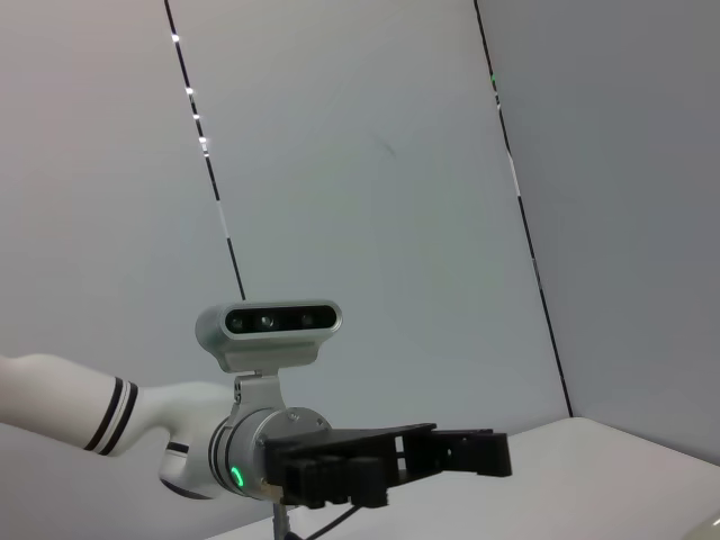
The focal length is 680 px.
Q: Which lies at the greater depth: pixel x=695, y=142 or pixel x=573, y=317?
A: pixel x=573, y=317
Q: Camera distance of pixel x=5, y=520 in m? Leave out the unit.
A: 0.810
Q: what depth is pixel x=510, y=79 at
Report lengths in m. Leave out the unit.
A: 0.917
